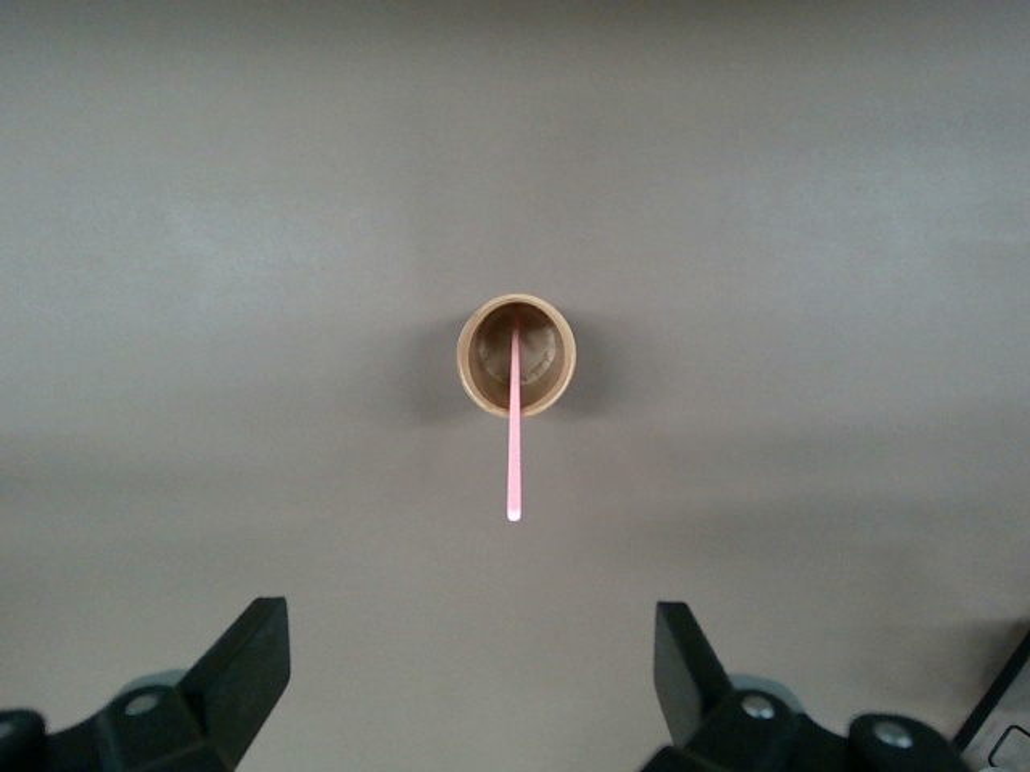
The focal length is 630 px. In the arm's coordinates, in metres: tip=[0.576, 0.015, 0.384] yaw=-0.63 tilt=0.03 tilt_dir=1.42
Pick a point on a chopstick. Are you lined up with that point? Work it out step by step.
Chopstick: pixel (515, 427)
Where the gripper would land: (509, 418)
Error right in the picture ≈ 0.007 m
Error up in the picture ≈ 0.013 m
Picture right, in the arm's axes = (cos(yaw), sin(yaw)) = (cos(-0.63), sin(-0.63)) = (0.808, -0.589)
Picture up, in the arm's axes = (-sin(yaw), cos(yaw)) = (0.589, 0.808)
Move = error right × picture right + error up × picture up = 0.007 × (0.808, -0.589) + 0.013 × (0.589, 0.808) = (0.013, 0.006) m
Goal = tip + move = (0.576, 0.015) + (0.013, 0.006) = (0.589, 0.021) m
Distance to move = √(0.013² + 0.006²) = 0.014 m
Lined up (within 0.02 m)? 0.014 < 0.02, so yes
